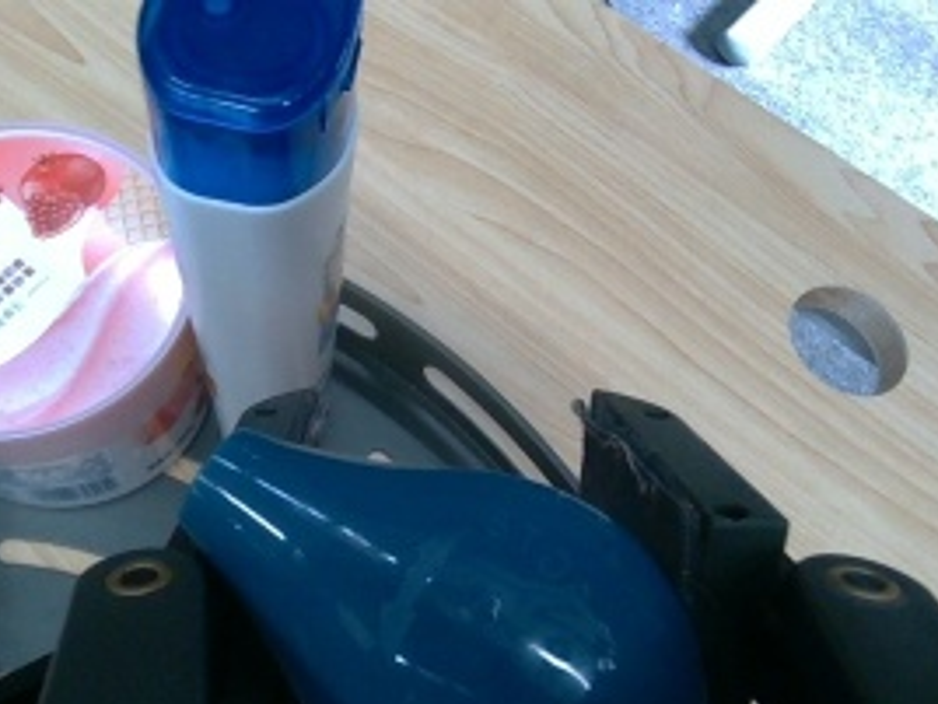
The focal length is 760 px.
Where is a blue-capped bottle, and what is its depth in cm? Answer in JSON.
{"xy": [246, 61], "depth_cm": 10.7}
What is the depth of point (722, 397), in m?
0.29
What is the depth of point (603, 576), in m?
0.08
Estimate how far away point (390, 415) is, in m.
0.27
